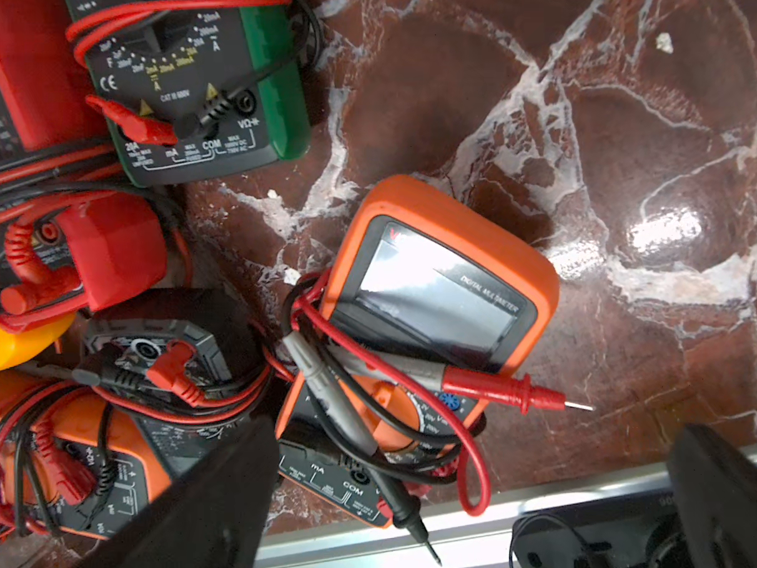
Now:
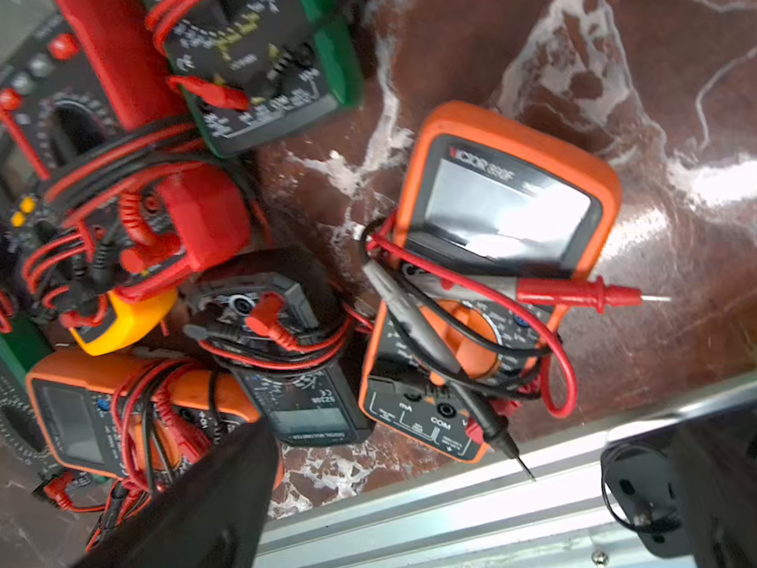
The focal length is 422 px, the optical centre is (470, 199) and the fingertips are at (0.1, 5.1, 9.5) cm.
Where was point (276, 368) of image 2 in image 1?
[176, 421]
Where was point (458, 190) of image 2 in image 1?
[395, 270]
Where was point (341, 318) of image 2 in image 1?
[259, 369]
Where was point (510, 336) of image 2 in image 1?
[433, 417]
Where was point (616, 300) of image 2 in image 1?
[540, 402]
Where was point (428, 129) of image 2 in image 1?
[369, 206]
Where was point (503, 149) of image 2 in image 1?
[445, 240]
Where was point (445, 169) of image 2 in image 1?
[382, 249]
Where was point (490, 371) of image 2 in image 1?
[408, 447]
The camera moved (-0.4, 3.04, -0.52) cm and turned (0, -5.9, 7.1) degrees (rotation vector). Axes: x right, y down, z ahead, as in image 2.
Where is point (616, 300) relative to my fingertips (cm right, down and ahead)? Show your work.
Same point in image 1: (540, 402)
Lens distortion: small, but non-square pixels can throw off triangulation
Estimated depth: about 15.8 cm
Right of the camera: about 5.5 cm
Down from the camera: about 3.5 cm
Offset = (right, down, depth) - fingertips = (5.5, 3.5, 15.8) - (0.1, 5.1, 9.5) = (5.4, -1.6, 6.3) cm
Would the fingertips close on that exact spot? no
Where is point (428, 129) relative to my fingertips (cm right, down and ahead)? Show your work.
Same point in image 1: (369, 206)
Lens distortion: small
Corrected for the turn = (369, 206) rotated by (0, 5.9, -7.1) degrees = (415, 215)
Parallax in y = 215 - 129 = 86 px
Pixels from centre = 215 - 199 = 16 px
Depth = (focal length * move down - pixels from centre * move ahead) / parallax = (422 * 3.04 - 16 * (-0.52)) / 86 = (1282.88 - (-8.32)) / 86 = 1291.2 / 86 = 15.0 cm
Right of the camera: about -1.5 cm
Down from the camera: about -2.3 cm
Offset = (right, down, depth) - fingertips = (-1.5, -2.3, 15.0) - (0.1, 5.1, 9.5) = (-1.6, -7.4, 5.5) cm
Would the fingertips close on that exact spot? no
